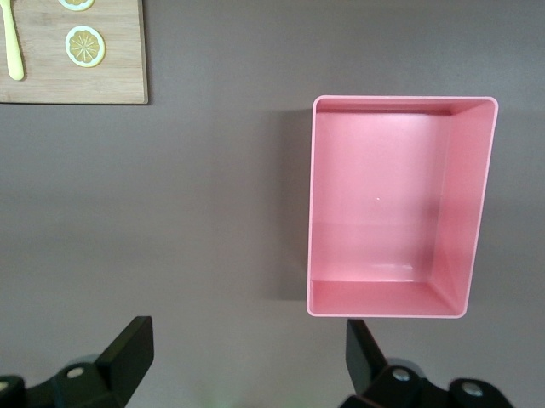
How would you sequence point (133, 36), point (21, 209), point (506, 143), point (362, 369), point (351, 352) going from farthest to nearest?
1. point (21, 209)
2. point (506, 143)
3. point (133, 36)
4. point (351, 352)
5. point (362, 369)

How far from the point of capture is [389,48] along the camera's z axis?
1.648 feet

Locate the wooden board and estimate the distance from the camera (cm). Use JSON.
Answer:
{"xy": [77, 80], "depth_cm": 51.2}

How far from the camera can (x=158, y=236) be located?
58.0 centimetres

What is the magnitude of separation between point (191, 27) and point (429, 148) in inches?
16.60

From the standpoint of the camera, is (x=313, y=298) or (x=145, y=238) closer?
(x=313, y=298)

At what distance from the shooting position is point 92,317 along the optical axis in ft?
2.03

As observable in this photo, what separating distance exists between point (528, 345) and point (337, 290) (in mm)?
387

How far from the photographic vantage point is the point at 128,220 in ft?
1.89

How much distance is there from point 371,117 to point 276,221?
0.23 m

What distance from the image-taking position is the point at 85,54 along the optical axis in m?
0.50

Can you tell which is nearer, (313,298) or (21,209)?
(313,298)

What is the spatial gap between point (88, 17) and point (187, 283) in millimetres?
455

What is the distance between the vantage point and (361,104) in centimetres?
47.3

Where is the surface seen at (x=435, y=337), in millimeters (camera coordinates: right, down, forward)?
(301, 247, 611)

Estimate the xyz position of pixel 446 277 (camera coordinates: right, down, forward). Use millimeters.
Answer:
(281, 118, 535)

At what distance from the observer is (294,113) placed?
527 millimetres

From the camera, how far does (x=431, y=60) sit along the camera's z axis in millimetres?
504
